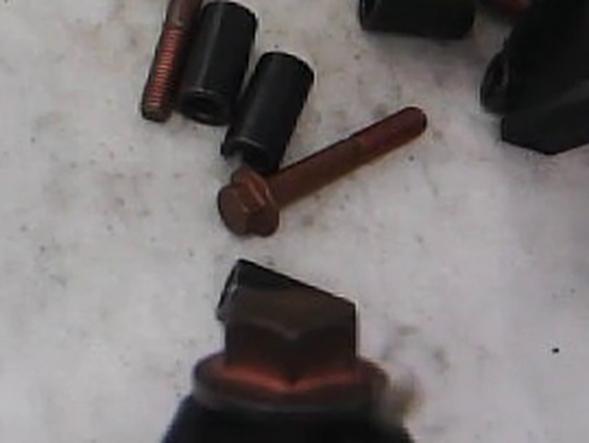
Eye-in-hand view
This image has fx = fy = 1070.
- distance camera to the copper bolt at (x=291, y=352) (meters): 0.10
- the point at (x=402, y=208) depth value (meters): 0.32
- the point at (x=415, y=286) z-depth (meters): 0.31
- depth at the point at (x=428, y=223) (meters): 0.32
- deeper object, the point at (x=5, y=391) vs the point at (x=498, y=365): point at (x=498, y=365)
